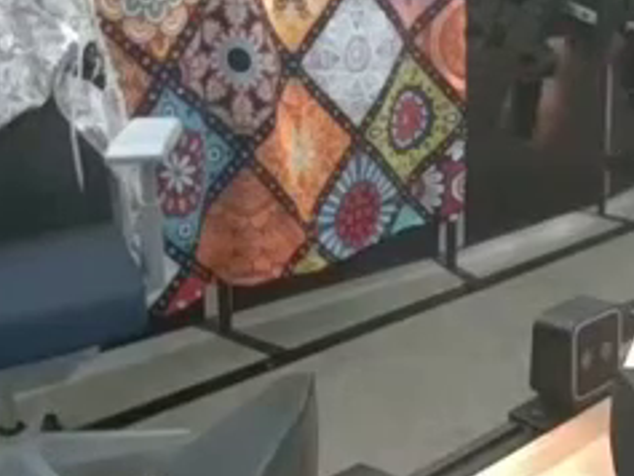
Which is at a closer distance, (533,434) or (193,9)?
(533,434)

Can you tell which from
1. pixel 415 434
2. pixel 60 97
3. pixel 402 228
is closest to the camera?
pixel 60 97

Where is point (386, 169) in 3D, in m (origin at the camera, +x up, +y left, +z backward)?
(0.221, -0.231, -2.840)

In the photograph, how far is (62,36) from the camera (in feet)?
4.71

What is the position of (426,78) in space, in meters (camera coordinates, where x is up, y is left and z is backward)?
(0.518, -0.362, -2.835)

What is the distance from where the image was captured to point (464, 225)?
10.415 ft

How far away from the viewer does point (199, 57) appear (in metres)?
2.29

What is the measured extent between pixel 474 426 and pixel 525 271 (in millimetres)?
1091

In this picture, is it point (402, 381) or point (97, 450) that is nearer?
point (97, 450)

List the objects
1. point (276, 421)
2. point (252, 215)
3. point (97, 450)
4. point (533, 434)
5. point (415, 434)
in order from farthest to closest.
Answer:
point (252, 215) > point (415, 434) > point (97, 450) > point (533, 434) > point (276, 421)

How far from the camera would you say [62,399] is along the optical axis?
7.530 feet

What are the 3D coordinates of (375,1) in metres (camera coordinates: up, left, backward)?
(0.708, -0.181, -2.619)

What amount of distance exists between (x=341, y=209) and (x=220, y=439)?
2.67 meters

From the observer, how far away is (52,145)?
1.45 m

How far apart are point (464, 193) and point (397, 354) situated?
846 mm

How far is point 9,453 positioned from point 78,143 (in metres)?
0.64

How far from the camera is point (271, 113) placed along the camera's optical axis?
2486mm

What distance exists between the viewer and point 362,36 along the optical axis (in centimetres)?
262.7

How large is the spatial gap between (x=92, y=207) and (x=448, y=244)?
1854 millimetres

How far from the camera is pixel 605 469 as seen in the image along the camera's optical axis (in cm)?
40.9

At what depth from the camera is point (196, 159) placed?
236.6cm

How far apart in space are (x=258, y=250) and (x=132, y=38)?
70.8 centimetres
